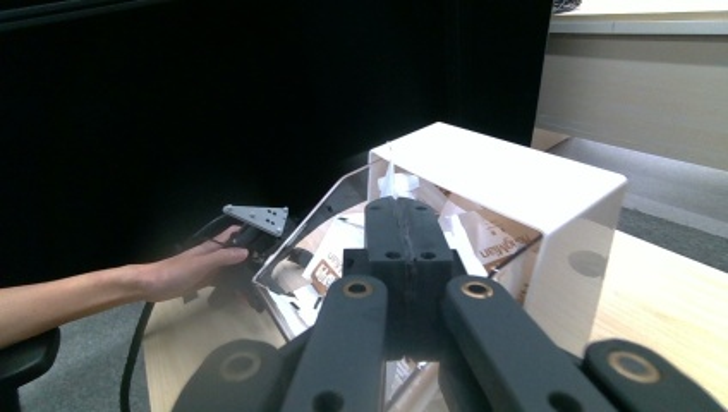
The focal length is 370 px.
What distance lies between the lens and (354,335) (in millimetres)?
59

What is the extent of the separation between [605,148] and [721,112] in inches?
20.46

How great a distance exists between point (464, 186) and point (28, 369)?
477 millimetres

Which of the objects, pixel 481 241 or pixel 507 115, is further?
pixel 507 115

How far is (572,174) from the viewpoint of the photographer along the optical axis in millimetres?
193

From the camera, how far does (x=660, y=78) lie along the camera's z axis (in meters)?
1.321

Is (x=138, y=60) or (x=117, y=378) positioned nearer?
(x=138, y=60)

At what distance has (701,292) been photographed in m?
0.412

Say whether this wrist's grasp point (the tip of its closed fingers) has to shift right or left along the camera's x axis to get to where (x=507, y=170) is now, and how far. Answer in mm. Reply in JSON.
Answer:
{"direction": "right", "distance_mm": 71}

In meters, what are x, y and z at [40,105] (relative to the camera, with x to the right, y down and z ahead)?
(-0.444, -0.138, 0.510)

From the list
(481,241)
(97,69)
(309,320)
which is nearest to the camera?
(481,241)

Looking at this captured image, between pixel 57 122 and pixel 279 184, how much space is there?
0.369 meters

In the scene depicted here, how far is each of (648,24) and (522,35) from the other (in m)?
0.513

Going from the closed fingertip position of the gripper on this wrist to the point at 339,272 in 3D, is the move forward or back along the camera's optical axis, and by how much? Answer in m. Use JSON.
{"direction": "forward", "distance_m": 0.125}

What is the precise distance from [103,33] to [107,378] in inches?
50.19

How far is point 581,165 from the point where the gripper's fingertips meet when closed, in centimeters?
14.0

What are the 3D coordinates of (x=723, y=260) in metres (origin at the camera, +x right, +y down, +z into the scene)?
(1.310, 0.199, 1.350)

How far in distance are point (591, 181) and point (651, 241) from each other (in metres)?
1.673

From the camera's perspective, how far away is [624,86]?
1.424 meters

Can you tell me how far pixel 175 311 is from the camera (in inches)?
20.76

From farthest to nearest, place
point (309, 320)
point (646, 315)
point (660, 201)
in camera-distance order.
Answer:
point (660, 201)
point (646, 315)
point (309, 320)

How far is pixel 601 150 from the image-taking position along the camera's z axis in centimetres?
177.6

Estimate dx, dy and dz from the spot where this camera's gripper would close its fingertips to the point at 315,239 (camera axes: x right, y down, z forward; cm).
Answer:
(-4.2, 1.7, 14.5)

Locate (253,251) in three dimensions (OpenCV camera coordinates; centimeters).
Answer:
(-13.6, 5.7, 46.0)

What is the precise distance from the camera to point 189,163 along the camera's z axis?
66.1cm

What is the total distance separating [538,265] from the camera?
0.164 meters
